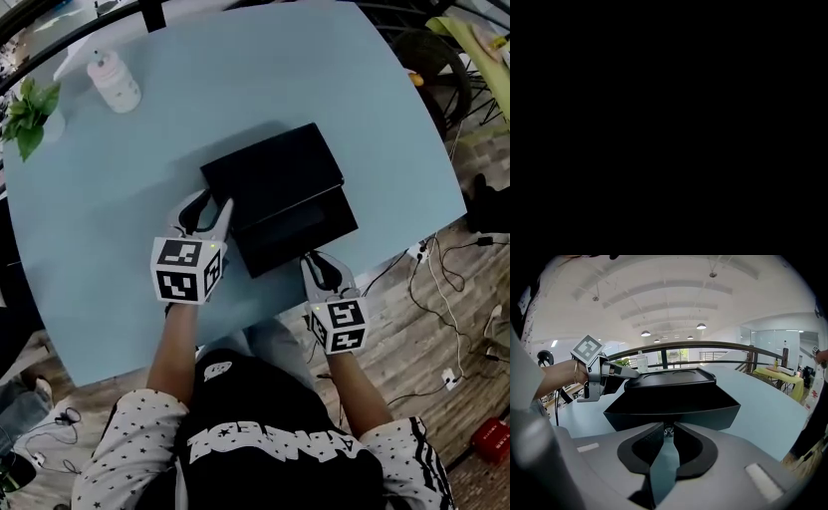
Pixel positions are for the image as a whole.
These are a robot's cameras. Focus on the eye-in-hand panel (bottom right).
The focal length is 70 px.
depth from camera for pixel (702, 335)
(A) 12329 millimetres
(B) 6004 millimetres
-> (B) 6004 millimetres
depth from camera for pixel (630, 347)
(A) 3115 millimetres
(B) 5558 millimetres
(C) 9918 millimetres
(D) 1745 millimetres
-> (B) 5558 millimetres
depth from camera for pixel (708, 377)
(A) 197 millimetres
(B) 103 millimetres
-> (A) 197 millimetres
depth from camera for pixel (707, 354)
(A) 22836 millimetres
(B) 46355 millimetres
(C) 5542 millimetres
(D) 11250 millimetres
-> (C) 5542 millimetres
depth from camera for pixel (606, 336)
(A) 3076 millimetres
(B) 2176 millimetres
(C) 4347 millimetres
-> (A) 3076 millimetres
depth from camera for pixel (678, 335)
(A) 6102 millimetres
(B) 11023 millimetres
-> (A) 6102 millimetres
